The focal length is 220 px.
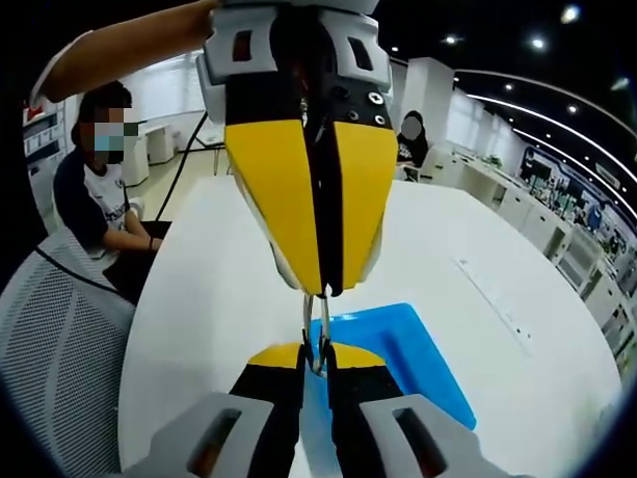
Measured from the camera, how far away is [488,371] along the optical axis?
0.627ft

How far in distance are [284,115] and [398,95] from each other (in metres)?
4.729

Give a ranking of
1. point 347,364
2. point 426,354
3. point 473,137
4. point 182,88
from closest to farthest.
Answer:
point 347,364 < point 426,354 < point 182,88 < point 473,137

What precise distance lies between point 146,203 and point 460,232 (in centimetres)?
276.3

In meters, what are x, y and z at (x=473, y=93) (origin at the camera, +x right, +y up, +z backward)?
(3.536, 3.394, -3.249)

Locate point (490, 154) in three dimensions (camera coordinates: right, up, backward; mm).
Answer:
(4434, 2227, -4062)

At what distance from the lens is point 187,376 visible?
0.165 metres

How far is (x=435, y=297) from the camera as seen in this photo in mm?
309

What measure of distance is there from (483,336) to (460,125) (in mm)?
5224

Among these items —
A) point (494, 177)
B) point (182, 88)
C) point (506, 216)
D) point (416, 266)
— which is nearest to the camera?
point (416, 266)

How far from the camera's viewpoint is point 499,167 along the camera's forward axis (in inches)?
144.45

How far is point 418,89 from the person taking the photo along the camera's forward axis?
303.6 centimetres

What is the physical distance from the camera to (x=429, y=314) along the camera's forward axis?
0.917ft

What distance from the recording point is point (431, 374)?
170 mm

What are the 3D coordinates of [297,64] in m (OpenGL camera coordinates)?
(-0.008, 0.068, -0.066)

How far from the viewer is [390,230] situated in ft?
1.533

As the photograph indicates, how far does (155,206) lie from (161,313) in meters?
2.297

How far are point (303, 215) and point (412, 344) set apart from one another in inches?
8.75

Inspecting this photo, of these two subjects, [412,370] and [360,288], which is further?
[360,288]

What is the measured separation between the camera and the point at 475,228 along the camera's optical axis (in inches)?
22.35

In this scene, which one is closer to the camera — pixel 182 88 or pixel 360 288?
pixel 360 288

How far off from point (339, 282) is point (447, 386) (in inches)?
7.59

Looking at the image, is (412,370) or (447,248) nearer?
(412,370)
